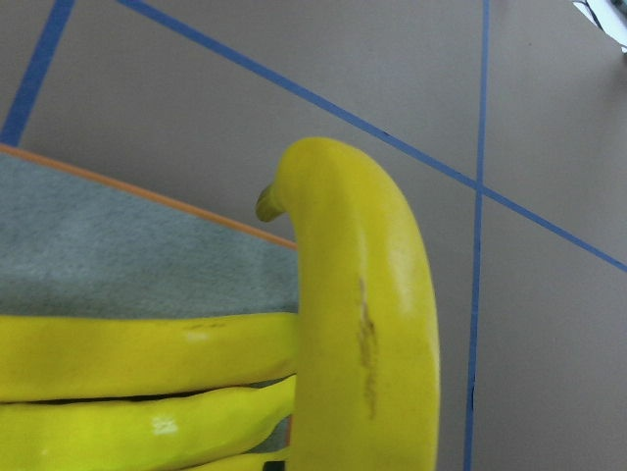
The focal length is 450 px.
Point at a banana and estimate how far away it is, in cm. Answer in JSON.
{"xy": [366, 407], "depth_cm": 10.4}
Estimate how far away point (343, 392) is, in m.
0.11
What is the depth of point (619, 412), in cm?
61.8
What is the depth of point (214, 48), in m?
0.34
